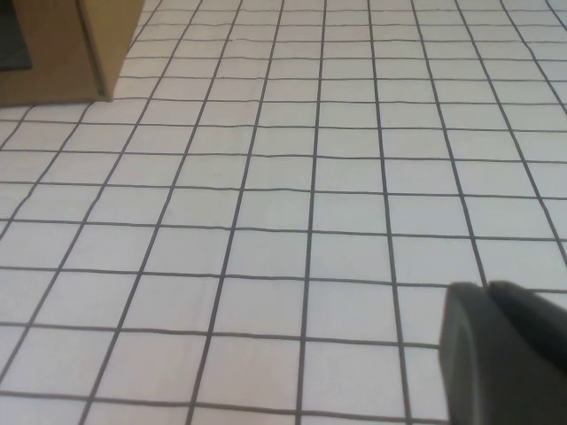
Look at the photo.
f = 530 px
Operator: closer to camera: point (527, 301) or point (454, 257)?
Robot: Point (527, 301).
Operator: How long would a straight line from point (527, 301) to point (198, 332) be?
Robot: Around 19.6 centimeters.
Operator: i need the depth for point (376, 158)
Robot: Around 37.9 centimeters.
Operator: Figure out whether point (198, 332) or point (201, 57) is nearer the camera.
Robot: Point (198, 332).
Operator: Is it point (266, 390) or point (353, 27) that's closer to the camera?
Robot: Point (266, 390).
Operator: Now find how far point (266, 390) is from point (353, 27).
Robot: Around 41.4 centimeters.
